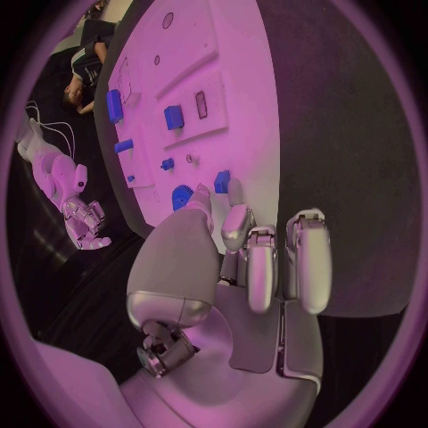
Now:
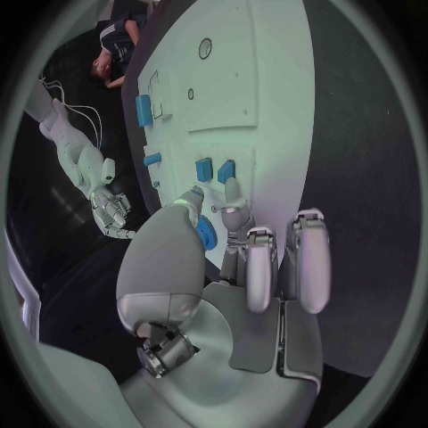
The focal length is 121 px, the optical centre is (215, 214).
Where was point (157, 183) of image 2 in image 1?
[131, 177]
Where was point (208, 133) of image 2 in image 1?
[175, 87]
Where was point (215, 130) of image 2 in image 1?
[181, 80]
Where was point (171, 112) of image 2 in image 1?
[140, 91]
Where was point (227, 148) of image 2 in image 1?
[194, 84]
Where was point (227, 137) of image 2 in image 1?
[194, 79]
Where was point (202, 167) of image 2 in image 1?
[171, 114]
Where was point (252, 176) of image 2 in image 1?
[223, 97]
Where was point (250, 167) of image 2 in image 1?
[219, 89]
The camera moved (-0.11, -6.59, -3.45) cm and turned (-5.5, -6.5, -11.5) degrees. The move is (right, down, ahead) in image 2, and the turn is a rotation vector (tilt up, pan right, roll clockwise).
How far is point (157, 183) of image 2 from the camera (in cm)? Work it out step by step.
Match in image 1: (131, 177)
Lens distortion: too large to triangulate
Estimated depth ~ 28.7 cm
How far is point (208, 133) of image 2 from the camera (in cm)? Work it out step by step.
Match in image 1: (175, 87)
Lens distortion: too large to triangulate
Estimated depth ~ 14.4 cm
